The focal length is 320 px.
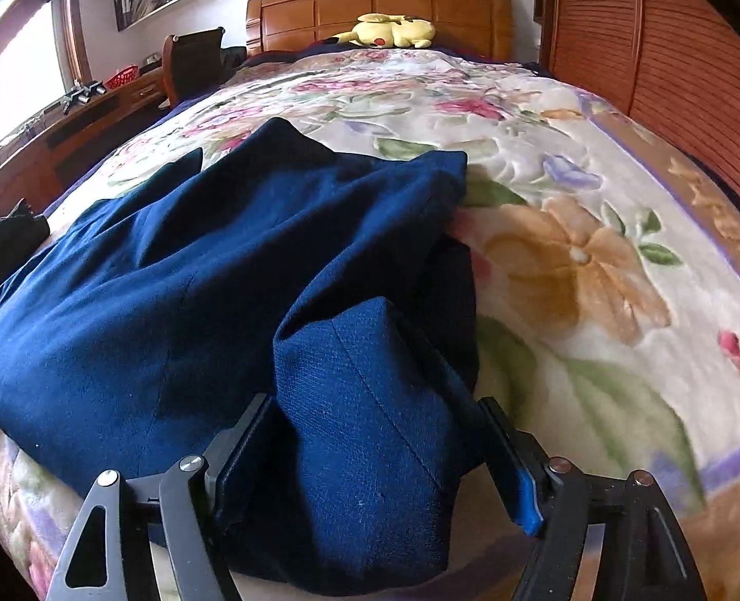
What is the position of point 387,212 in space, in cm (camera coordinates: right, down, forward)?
(1.0, -4.8, 17.2)

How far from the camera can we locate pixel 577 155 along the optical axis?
33.3cm

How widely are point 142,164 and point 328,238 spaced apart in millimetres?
549

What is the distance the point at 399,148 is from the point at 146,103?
168.1 cm

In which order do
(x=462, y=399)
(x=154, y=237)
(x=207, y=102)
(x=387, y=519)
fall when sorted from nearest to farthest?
1. (x=387, y=519)
2. (x=462, y=399)
3. (x=154, y=237)
4. (x=207, y=102)

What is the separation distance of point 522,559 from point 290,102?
78.6 cm

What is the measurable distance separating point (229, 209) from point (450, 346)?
18.1cm

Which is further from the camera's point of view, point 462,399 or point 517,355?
point 517,355

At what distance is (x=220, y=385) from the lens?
0.126 metres

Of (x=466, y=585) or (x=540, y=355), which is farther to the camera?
(x=540, y=355)

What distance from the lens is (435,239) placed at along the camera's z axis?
0.585 feet

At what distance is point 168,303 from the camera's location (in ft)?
0.446

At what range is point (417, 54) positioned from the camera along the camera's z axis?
104.3 cm

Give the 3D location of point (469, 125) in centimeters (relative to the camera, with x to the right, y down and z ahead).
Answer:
(14.2, -25.5, 40.1)

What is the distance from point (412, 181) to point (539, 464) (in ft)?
0.588

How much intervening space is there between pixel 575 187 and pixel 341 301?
0.294m

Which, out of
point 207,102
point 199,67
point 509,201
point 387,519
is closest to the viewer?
point 387,519

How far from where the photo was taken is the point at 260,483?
0.089m

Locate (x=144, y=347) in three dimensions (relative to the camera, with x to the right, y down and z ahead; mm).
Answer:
(-110, 21, 127)

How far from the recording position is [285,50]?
126.0 centimetres

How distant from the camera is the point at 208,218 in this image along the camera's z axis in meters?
0.211

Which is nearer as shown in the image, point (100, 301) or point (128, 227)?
point (100, 301)

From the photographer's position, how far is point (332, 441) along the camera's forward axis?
9.1 centimetres
